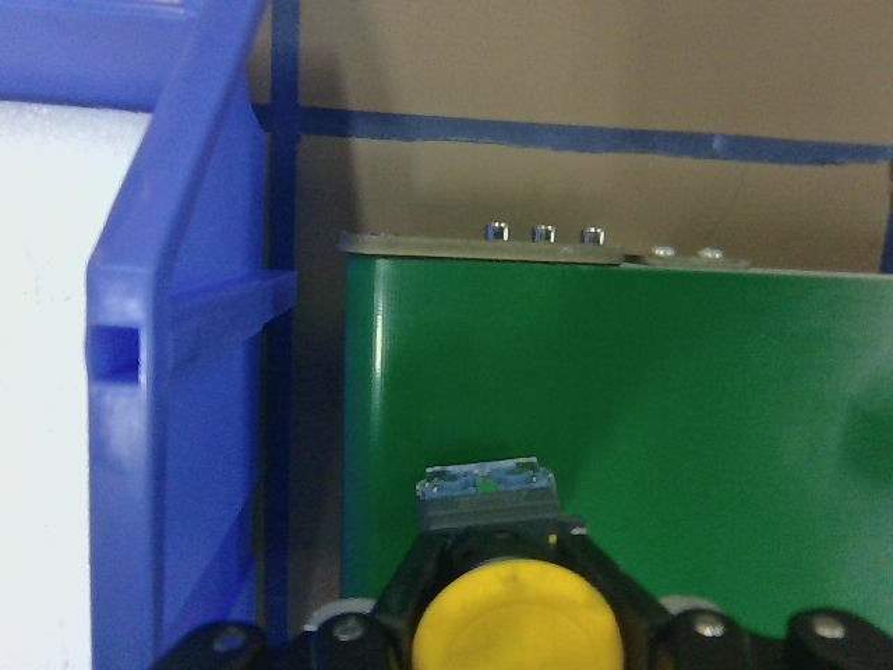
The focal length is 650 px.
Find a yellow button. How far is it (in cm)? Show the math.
Pixel: (519, 613)
Edge pixels: (423, 614), (613, 614)
Size in the image = 613 - 423 = 190 px
True size ~ 3.7 cm
Distance from the camera = focal length * true size / size in the image = 650 * 3.7 / 190 = 12.7 cm
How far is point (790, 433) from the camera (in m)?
0.20
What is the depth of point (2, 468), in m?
0.23
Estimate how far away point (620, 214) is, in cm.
25.2
